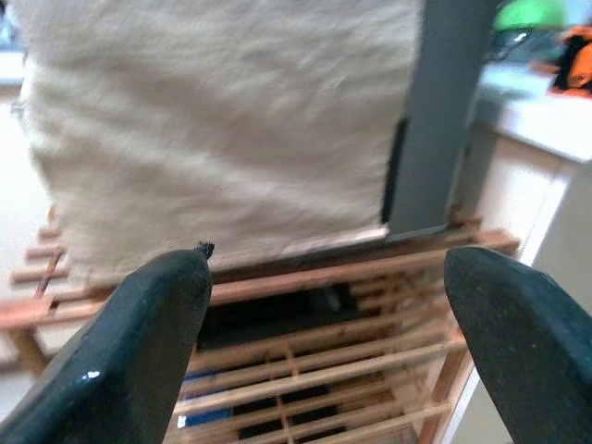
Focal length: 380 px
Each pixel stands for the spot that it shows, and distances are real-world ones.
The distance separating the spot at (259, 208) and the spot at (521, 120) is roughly 324 mm.
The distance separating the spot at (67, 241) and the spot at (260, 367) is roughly 325 mm.
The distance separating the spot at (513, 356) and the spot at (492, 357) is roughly 8 mm.
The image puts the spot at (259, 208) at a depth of 384 mm.
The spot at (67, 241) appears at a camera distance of 341 mm.
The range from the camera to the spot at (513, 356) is 73 mm.
